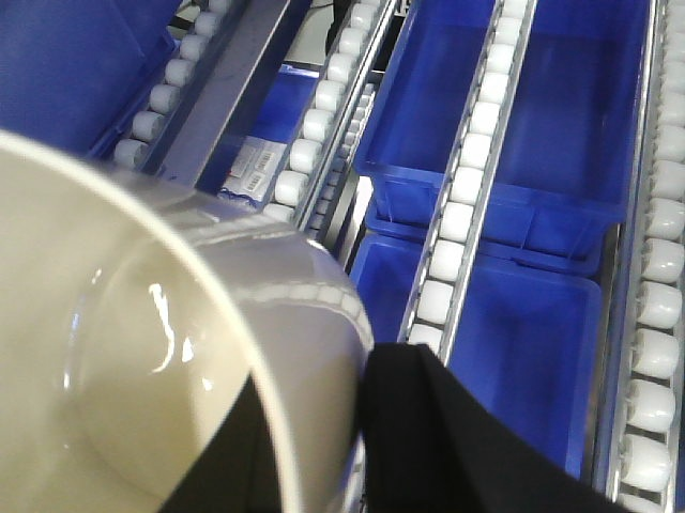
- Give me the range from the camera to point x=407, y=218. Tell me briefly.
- Looks like 82.0 cm.
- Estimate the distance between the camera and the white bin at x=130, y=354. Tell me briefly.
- Approximately 15.7 cm.
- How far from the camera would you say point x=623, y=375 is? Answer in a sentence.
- The camera is 35.9 cm from point x=623, y=375.
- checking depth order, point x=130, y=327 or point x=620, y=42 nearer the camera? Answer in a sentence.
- Point x=130, y=327 is closer.
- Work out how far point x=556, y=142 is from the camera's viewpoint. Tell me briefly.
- Around 88.6 cm.
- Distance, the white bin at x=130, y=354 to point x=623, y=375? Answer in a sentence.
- I'd say 32.7 cm.
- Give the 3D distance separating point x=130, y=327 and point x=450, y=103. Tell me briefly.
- Approximately 83.0 cm.
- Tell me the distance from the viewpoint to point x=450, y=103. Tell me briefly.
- Around 90.8 cm.
